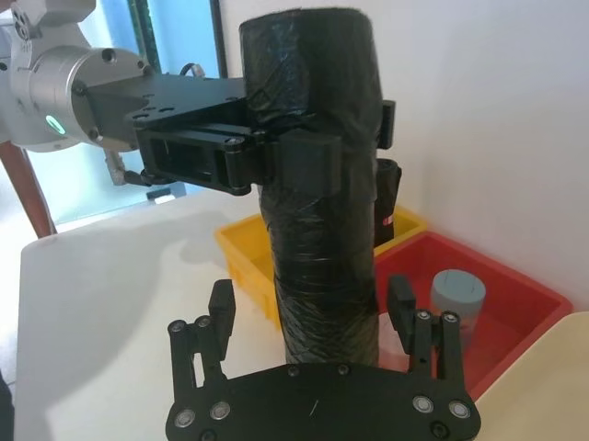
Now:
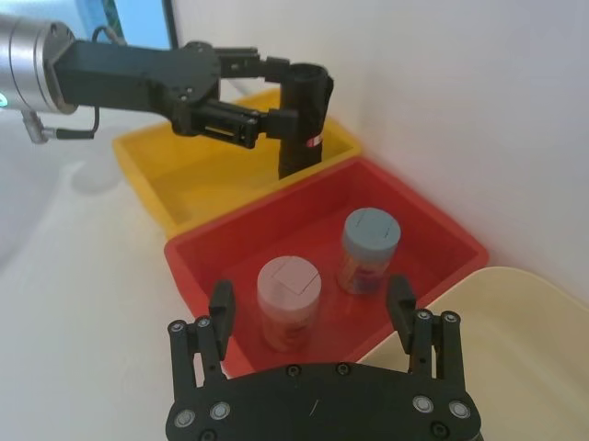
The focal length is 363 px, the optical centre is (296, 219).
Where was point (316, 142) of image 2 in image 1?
[389, 221]
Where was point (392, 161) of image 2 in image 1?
[458, 233]
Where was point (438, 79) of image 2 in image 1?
[492, 161]
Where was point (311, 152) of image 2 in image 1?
[385, 231]
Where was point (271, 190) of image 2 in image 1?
hidden
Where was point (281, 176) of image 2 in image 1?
hidden
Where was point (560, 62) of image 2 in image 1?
out of view
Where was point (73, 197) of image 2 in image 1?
[177, 282]
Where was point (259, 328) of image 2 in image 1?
hidden
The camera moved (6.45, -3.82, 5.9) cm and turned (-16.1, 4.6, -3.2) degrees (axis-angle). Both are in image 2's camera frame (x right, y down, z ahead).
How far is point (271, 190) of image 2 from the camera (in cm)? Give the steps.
Same point in image 1: hidden, so can't triangulate
Depth by eye ~ 36.7 cm
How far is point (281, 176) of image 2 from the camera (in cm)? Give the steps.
Same point in image 1: hidden, so can't triangulate
Depth by eye ~ 42.9 cm
